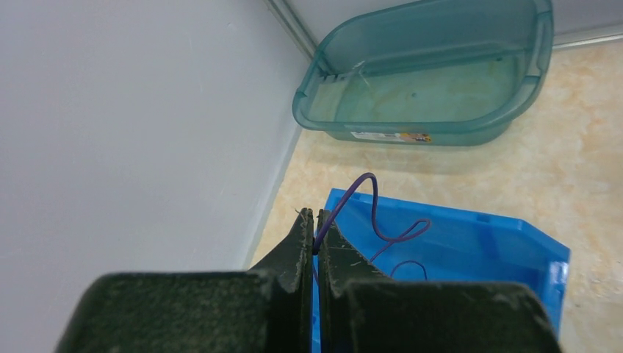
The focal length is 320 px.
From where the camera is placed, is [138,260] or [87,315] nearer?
[87,315]

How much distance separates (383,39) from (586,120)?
1.122 ft

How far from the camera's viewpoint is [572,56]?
0.425 metres

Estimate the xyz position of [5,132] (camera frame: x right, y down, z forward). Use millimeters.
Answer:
(-316, -44, 319)

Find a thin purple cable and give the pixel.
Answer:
(375,215)

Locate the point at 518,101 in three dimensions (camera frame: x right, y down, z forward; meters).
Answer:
(0.223, -0.083, 0.347)

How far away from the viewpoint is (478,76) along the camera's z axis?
48.8 cm

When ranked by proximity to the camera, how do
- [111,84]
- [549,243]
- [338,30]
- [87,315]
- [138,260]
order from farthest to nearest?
1. [338,30]
2. [138,260]
3. [111,84]
4. [549,243]
5. [87,315]

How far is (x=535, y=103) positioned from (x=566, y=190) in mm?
131

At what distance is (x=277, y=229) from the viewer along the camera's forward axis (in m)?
0.557

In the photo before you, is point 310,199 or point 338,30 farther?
point 338,30

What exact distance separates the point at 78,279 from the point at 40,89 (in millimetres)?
222

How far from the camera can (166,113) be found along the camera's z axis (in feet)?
1.486

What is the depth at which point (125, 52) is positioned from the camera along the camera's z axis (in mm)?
404

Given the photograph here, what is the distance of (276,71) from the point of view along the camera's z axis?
2.052ft

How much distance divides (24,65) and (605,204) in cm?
63.0

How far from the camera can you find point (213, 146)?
0.521m

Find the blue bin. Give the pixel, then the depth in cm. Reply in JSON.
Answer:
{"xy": [507, 243], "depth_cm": 30.2}

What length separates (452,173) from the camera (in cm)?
43.8
